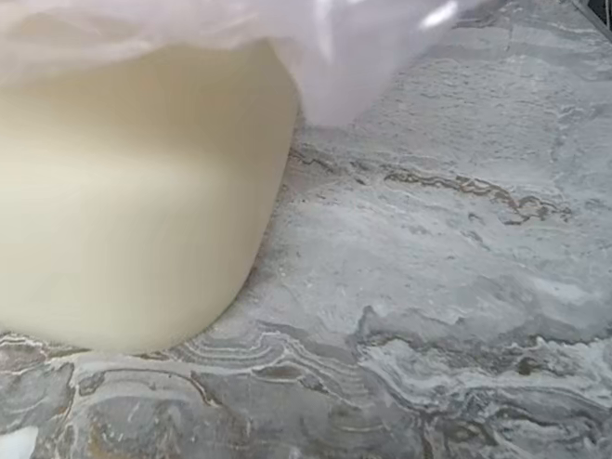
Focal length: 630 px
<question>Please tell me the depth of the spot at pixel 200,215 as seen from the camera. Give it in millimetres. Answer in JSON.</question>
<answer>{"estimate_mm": 172}</answer>
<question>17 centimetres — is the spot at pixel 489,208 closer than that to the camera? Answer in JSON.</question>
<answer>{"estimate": false}</answer>
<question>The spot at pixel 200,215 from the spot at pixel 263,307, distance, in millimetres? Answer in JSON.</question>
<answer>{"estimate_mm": 74}</answer>
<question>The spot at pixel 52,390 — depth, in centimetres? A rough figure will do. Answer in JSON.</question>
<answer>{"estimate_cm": 21}</answer>
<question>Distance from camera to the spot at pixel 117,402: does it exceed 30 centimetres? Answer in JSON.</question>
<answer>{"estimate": false}</answer>
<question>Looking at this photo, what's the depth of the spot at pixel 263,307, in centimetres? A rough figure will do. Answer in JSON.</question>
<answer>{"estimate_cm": 24}</answer>
